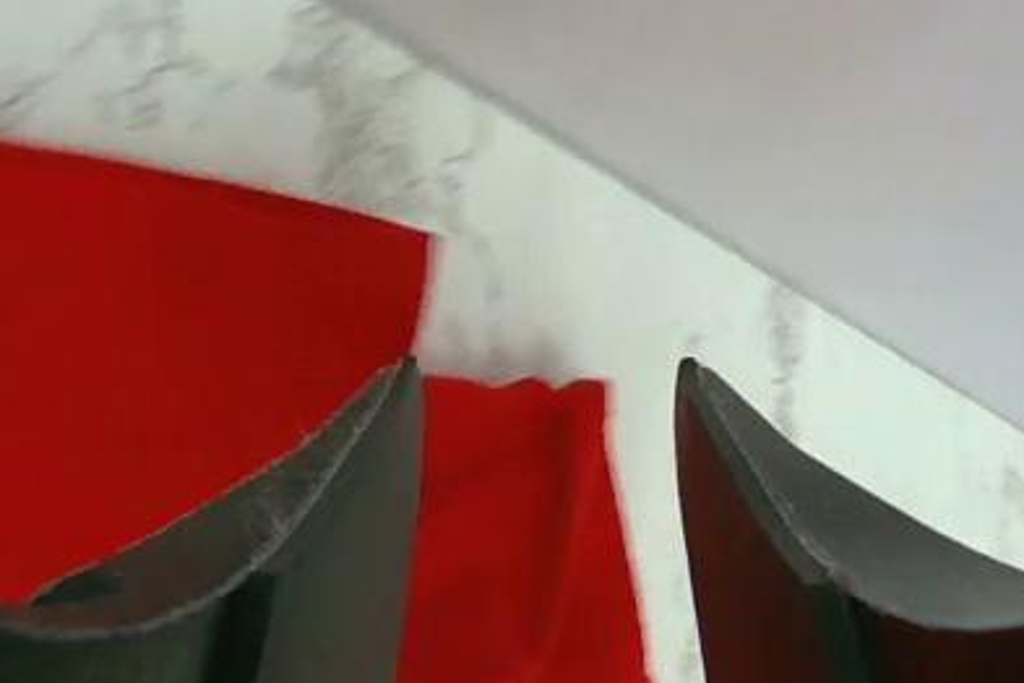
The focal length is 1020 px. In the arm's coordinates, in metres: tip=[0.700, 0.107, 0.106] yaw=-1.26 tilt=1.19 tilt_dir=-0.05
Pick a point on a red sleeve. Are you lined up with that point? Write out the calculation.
Red sleeve: pixel (512, 658)
Going straight down, the gripper lands at: (285, 404)
Offset right in the picture: about 0.053 m
Offset up in the picture: about -0.056 m
Picture right, in the arm's axes = (cos(yaw), sin(yaw)) = (cos(-1.26), sin(-1.26)) = (0.306, -0.952)
Picture up, in the arm's axes = (-sin(yaw), cos(yaw)) = (0.952, 0.306)
Move = offset right * picture right + offset up * picture up = 0.053 * (0.306, -0.952) + (-0.056) * (0.952, 0.306) = (-0.037, -0.068) m
Target = tip + move = (0.700, 0.107) + (-0.037, -0.068) = (0.663, 0.039) m
Distance to move = sqrt((-0.037)^2 + (-0.068)^2) = 0.077 m
Lined up (within 0.02 m)? 0.077 >= 0.02, so no
